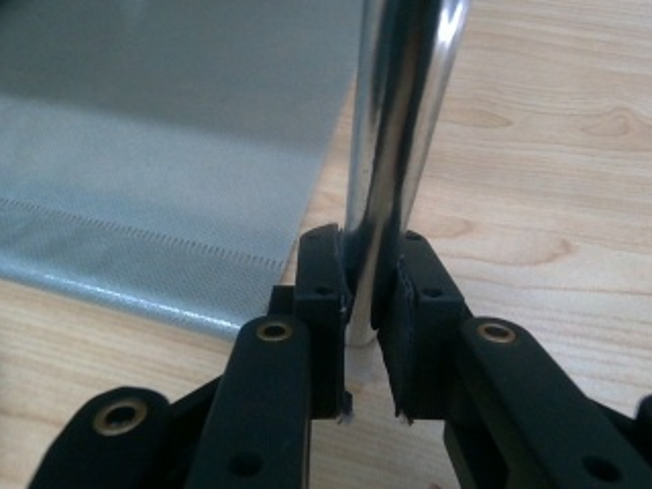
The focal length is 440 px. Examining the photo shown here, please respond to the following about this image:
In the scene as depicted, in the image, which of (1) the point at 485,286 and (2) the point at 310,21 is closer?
(1) the point at 485,286

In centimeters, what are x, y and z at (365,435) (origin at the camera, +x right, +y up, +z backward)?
(1.1, -5.3, -12.2)

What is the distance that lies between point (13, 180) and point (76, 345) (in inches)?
3.11

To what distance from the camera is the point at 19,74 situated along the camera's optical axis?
0.666ft

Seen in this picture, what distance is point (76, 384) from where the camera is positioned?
0.128 metres

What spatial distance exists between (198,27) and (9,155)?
4.32 inches

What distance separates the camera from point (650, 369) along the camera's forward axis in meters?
0.133

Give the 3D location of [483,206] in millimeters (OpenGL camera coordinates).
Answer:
(58, 14, -166)

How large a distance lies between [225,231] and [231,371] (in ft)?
0.319

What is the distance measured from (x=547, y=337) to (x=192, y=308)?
11.1 cm

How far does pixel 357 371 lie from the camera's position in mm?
113

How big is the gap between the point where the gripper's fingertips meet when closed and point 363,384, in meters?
0.027

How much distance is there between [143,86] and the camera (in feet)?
0.651

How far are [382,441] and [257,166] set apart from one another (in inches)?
4.25

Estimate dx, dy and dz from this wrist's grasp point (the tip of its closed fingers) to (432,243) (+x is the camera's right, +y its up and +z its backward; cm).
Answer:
(3.2, 0.9, -4.4)

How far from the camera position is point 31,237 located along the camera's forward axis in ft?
0.498

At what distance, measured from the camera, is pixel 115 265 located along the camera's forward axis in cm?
14.7

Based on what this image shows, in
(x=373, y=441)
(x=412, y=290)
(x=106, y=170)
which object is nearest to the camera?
(x=412, y=290)

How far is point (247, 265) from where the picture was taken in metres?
0.148

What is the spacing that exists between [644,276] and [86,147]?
21.3 cm

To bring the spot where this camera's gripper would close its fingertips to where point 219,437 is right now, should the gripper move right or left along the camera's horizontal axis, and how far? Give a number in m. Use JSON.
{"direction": "left", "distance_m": 0.019}

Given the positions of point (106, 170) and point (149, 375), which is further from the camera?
point (106, 170)

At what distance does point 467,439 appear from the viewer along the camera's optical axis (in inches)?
2.86

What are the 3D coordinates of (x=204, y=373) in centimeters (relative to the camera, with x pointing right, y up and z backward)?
(-3.6, -3.9, -13.1)

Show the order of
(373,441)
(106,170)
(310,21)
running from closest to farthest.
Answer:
(373,441) → (106,170) → (310,21)

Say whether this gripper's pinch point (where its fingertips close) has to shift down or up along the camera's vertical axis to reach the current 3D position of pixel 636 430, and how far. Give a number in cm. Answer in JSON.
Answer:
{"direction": "down", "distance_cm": 1.6}

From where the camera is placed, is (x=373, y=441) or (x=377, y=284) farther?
(x=373, y=441)
